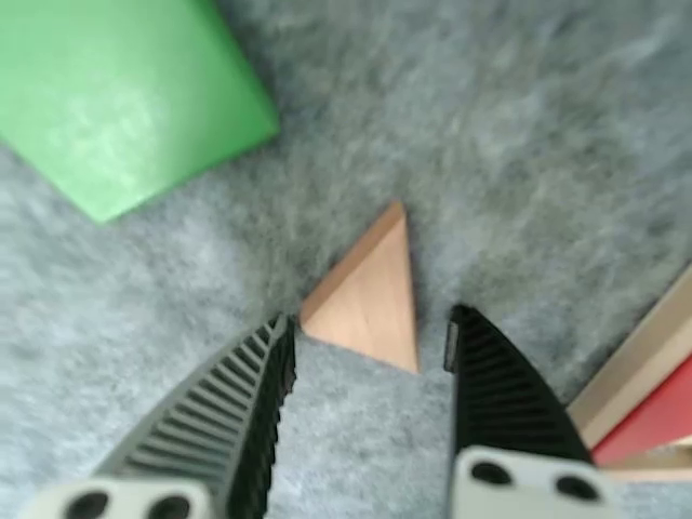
**Question:** Is the point at (119, 121) in excess of 4.4 inches from the lens? Reply YES or NO.
**Answer:** NO.

**Question:** Estimate the true distance between the plain wood triangle @ (368, 285) and the point at (442, 201). Use inches. No need to be exact. Write "none" for anything that's not in the picture.
**Answer:** 1

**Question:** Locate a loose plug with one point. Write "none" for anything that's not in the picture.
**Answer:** none

